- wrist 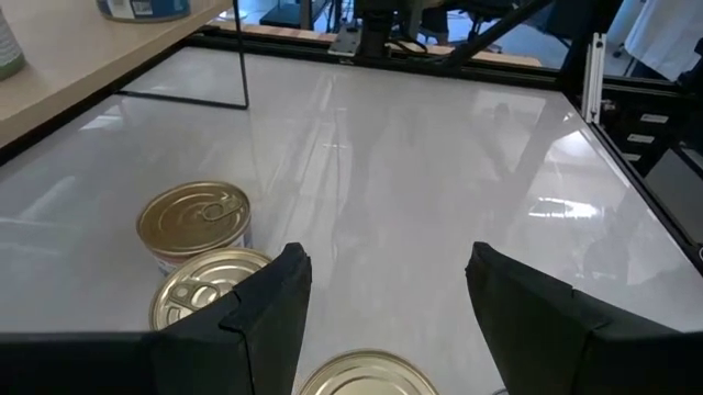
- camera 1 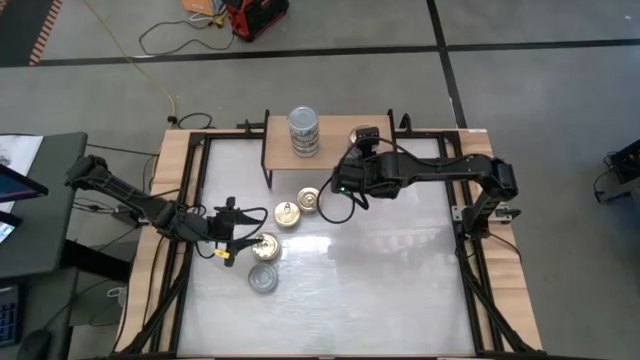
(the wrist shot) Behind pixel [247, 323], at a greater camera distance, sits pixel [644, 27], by 253.3 centimetres.
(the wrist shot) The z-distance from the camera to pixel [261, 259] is 25.7 centimetres.
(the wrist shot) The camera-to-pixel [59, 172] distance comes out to 38.3 centimetres.
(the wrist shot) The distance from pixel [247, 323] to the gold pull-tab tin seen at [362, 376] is 16.3 centimetres.
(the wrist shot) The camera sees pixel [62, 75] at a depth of 22.8 centimetres.
